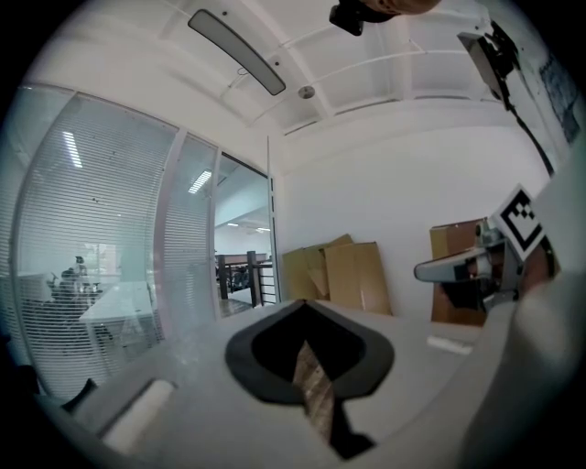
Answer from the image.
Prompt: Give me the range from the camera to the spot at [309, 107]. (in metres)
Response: 1.917 m

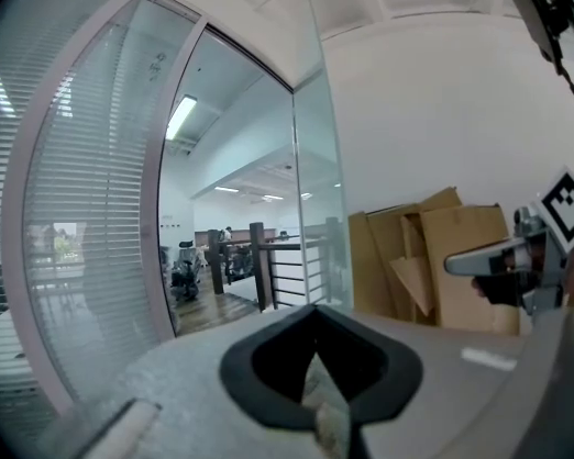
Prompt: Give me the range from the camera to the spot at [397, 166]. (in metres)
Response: 0.880 m

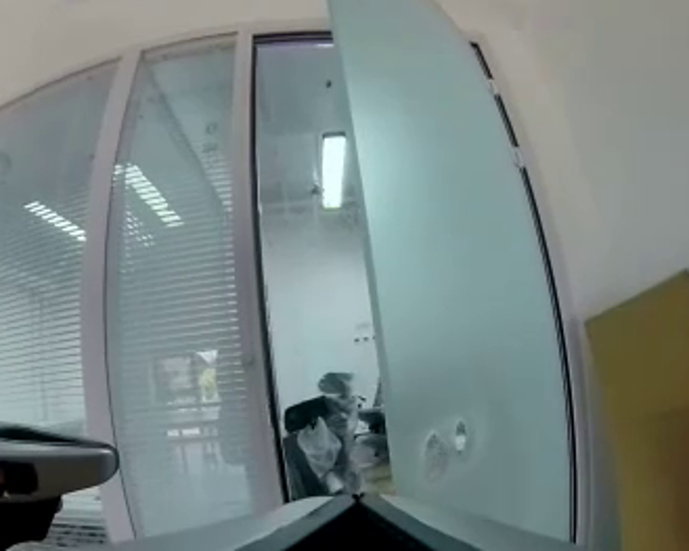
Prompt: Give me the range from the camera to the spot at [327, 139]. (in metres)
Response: 2.375 m

